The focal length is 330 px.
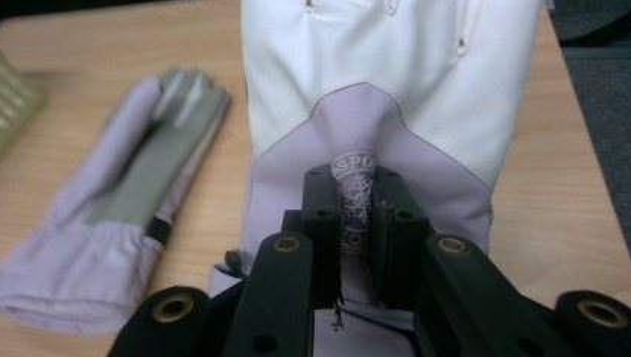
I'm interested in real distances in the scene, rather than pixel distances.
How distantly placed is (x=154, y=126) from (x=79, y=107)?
160mm

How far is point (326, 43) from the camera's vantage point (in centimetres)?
10.0

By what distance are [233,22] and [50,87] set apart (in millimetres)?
242

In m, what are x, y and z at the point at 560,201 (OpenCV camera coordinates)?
(0.155, 0.014, 0.206)

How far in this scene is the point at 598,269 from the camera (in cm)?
18.1

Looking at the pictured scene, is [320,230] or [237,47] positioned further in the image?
[237,47]

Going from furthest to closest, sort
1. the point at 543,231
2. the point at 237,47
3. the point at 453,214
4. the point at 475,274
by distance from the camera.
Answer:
the point at 237,47
the point at 543,231
the point at 453,214
the point at 475,274

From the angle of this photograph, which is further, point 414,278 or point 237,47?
point 237,47

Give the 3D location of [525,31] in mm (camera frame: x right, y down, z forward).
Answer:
(64, -45, 100)

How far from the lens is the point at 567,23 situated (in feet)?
3.85

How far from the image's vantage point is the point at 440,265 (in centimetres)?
6.4

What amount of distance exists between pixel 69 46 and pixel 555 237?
0.60 metres

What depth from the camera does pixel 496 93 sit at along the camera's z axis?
0.344ft

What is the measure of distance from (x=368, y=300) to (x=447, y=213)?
0.04 m

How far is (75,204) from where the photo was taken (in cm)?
24.3

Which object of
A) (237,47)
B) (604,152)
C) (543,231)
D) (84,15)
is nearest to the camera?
(543,231)

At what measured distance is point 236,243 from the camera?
0.24 metres

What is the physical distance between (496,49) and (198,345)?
110 mm

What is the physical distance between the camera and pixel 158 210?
24.1 centimetres

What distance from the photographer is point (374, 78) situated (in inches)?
3.85

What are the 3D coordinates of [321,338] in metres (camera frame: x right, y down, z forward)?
(0.002, 0.042, 0.087)

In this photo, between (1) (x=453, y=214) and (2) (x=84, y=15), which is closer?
(1) (x=453, y=214)

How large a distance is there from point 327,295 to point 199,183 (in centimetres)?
22.2
